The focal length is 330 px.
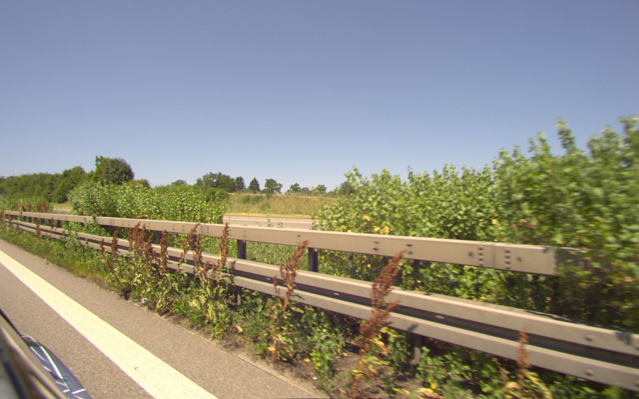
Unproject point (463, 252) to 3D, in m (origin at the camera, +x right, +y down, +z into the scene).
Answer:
(1.13, 0.40, 2.54)

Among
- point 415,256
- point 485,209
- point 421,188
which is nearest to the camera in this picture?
point 415,256

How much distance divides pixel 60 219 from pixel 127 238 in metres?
4.38

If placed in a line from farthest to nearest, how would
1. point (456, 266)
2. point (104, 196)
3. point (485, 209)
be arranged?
point (485, 209) > point (104, 196) > point (456, 266)

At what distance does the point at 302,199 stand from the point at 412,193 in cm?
3395

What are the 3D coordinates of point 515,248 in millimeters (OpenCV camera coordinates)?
(1657, 404, 2737)

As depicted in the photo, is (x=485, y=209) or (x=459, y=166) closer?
(x=459, y=166)

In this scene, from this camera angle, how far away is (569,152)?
2444 mm

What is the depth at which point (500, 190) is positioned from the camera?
2.78 m

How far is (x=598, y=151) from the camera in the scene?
2.18m

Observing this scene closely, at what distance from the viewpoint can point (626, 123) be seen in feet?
6.27

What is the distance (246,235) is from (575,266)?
6601mm

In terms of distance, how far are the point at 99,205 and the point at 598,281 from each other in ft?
31.4

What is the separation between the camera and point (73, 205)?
9847 millimetres

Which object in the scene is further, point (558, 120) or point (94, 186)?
point (94, 186)

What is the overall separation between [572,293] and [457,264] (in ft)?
2.25

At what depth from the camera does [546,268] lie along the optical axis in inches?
86.9

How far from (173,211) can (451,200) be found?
6.71 meters

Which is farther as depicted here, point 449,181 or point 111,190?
point 111,190

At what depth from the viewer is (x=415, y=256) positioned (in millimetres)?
2811

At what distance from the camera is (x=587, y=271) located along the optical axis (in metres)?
1.96

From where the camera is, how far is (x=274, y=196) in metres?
42.1

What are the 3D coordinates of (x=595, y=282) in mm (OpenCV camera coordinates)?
(1614, 469, 1906)
